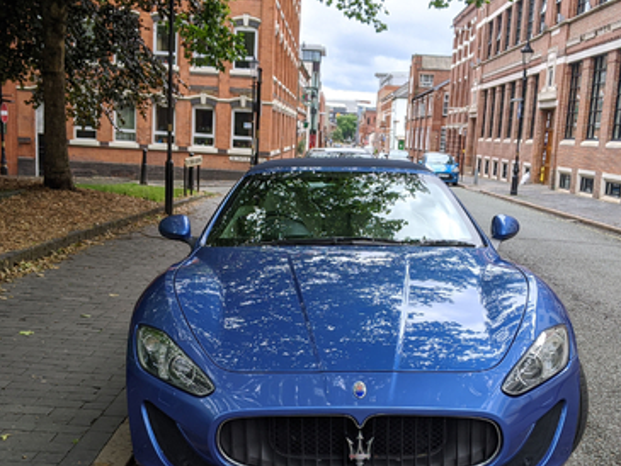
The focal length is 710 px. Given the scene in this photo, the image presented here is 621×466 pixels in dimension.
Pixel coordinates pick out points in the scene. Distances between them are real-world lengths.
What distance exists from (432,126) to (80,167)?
50685 millimetres

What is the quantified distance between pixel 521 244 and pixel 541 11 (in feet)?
87.7

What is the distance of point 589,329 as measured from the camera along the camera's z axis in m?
6.28

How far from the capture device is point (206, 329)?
10.0 ft

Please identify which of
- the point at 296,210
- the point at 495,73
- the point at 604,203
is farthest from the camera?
the point at 495,73

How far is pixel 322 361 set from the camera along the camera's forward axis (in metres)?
2.78

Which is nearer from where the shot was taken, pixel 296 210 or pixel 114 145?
pixel 296 210

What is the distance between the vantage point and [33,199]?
13.4m

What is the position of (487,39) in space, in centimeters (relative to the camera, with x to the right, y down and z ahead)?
(1190, -1295, 4761)

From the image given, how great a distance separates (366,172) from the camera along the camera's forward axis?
4792 mm

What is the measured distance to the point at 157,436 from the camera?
291 centimetres

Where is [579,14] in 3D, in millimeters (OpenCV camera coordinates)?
(11390, -9255, 29778)

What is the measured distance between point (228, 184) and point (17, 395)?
1080 inches

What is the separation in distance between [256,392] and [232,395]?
3.6 inches

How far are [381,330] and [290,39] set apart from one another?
49.3m

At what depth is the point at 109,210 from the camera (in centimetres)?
1380

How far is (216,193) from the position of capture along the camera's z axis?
24069 mm

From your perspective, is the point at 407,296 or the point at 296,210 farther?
the point at 296,210

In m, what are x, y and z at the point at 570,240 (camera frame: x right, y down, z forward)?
(5.04, 0.15, 13.49)

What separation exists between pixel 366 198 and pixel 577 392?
1.90 meters

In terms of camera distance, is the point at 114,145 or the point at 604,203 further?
the point at 114,145

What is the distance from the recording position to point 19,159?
33.3 metres

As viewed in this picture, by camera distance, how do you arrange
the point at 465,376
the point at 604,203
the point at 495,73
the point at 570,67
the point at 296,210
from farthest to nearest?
1. the point at 495,73
2. the point at 570,67
3. the point at 604,203
4. the point at 296,210
5. the point at 465,376
